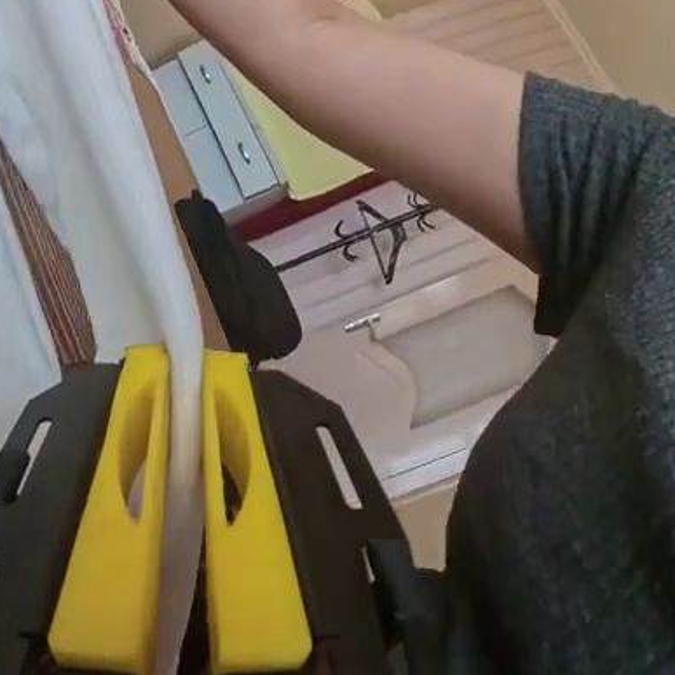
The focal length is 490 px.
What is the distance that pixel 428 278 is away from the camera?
377.5 cm

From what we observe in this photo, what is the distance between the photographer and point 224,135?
3059 millimetres

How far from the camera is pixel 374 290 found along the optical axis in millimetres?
3755

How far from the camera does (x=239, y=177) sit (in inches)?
121.73

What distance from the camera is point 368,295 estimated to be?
3.76m
